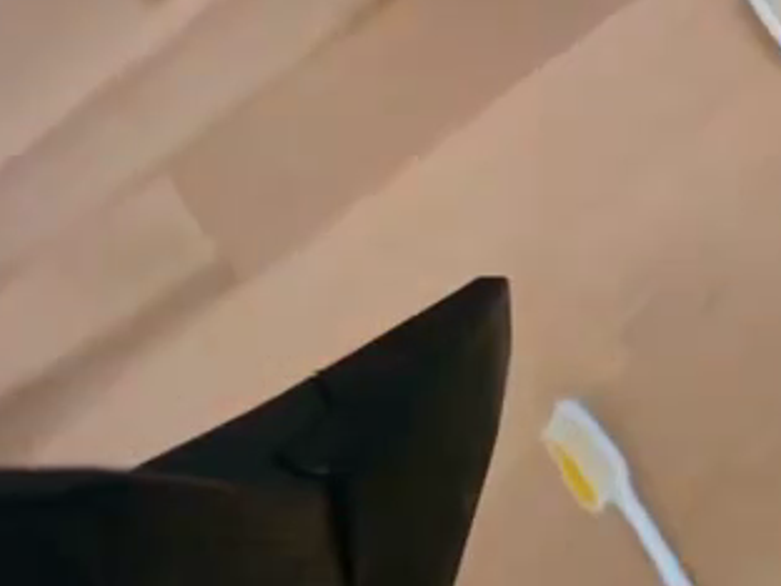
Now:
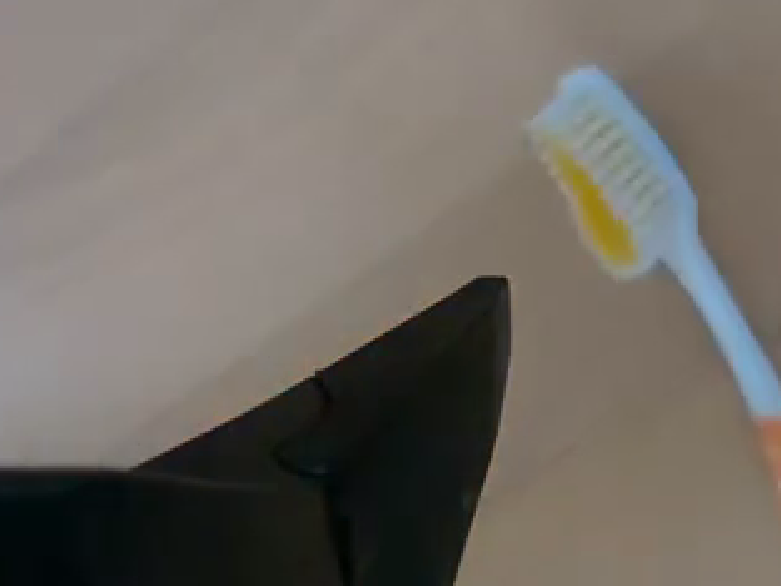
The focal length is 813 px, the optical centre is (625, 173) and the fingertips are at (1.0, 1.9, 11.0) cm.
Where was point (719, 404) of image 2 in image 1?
out of view
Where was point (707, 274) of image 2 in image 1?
[637, 510]
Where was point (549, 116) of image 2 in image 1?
[550, 423]
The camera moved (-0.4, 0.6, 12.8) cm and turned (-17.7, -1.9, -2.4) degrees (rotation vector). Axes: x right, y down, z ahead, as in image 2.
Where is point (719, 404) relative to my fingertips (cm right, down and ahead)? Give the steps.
In image 1: out of view, so can't triangulate
Depth by eye ≈ 14.3 cm
Right of the camera = (x - centre x) × depth / focal length = (719 - 625) × 14.3 / 813 = 1.7 cm
Down from the camera = (y - centre y) × depth / focal length = (404 - 173) × 14.3 / 813 = 4.1 cm
Offset = (right, down, depth) - fingertips = (1.7, 4.1, 14.3) - (1.0, 1.9, 11.0) = (0.7, 2.2, 3.3) cm
Between the fingers? no
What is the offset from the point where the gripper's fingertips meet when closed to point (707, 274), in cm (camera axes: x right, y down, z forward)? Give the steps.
In image 1: (637, 510)
Lens distortion: small
Corrected for the turn = (637, 510) rotated by (17.7, 1.9, 2.4) degrees = (654, 242)
Disparity in x = 654 - 707 = -53 px
Pixels from centre = 654 - 625 = 29 px
Depth = (focal length × move right - pixels from centre × move ahead) / disparity = (813 × (-0.4) - 29 × 12.8) / (-53) = (-325.2 - 371.2) / (-53) = -696.4 / (-53) = 13.1 cm
Right of the camera = (x - centre x) × depth / focal length = (707 - 625) × 13.1 / 813 = 1.3 cm
Down from the camera = (y - centre y) × depth / focal length = (274 - 173) × 13.1 / 813 = 1.6 cm
Offset = (right, down, depth) - fingertips = (1.3, 1.6, 13.1) - (1.0, 1.9, 11.0) = (0.3, -0.3, 2.1) cm
Between the fingers? no
